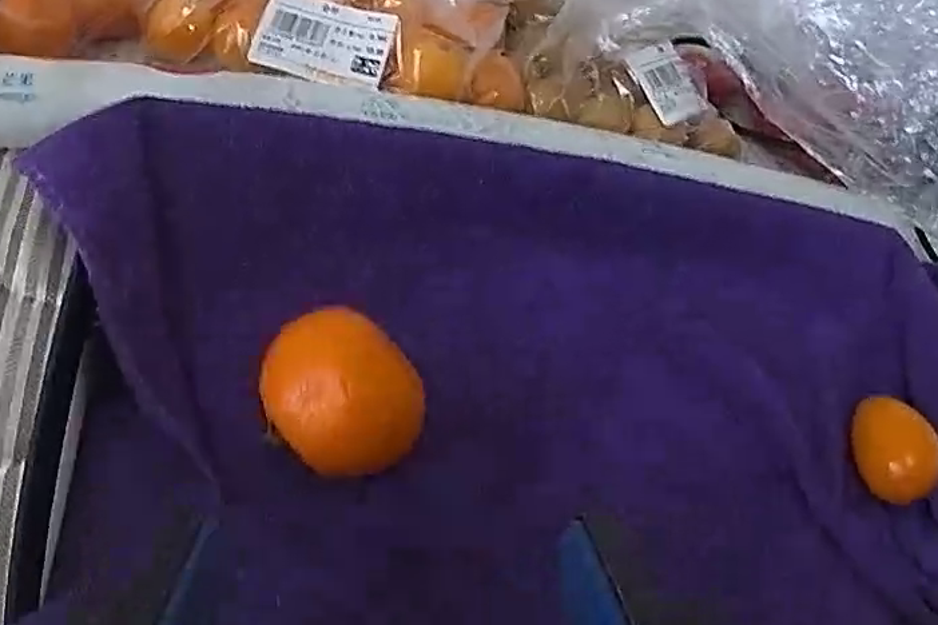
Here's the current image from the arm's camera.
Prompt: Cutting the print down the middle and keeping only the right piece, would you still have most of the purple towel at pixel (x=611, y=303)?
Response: yes

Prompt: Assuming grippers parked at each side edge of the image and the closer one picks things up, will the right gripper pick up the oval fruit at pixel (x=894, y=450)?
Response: yes

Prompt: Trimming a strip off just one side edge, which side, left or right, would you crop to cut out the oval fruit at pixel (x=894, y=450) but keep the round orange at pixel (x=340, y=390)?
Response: right

